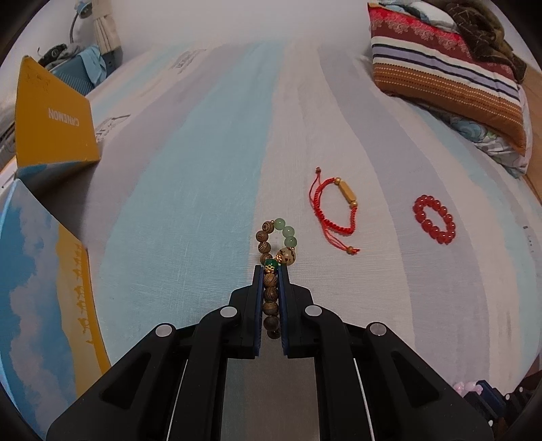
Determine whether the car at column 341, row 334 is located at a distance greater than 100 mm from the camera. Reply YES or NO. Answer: car not found
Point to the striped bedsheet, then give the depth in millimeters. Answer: column 204, row 204, 199 mm
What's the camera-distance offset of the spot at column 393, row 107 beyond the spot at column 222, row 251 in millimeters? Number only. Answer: 270
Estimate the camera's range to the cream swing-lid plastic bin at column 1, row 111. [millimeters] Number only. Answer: cream swing-lid plastic bin not visible
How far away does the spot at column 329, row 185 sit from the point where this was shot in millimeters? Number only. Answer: 221
